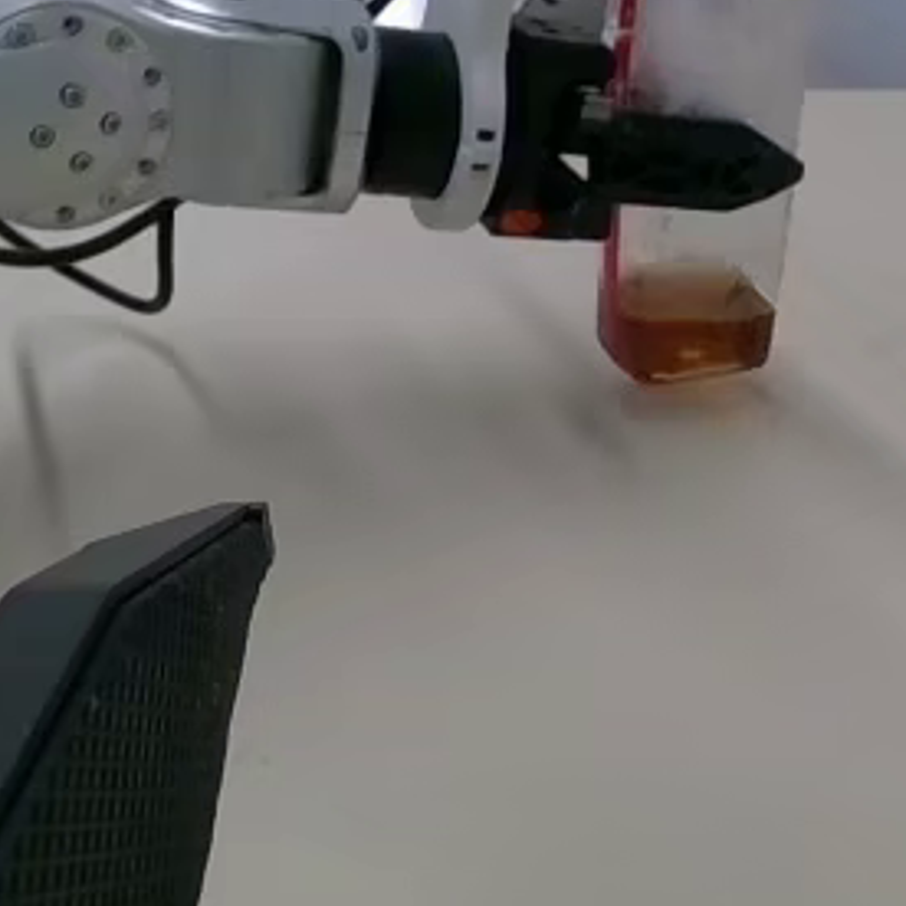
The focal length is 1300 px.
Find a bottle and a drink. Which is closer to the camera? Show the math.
Bottle: at (707, 8), depth ≈ 38.4 cm
Drink: at (677, 323), depth ≈ 45.1 cm
Depths: 38.4 < 45.1
Closer to the camera: bottle
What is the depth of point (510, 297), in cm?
52.7
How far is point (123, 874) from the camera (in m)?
0.074
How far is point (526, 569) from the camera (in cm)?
37.0
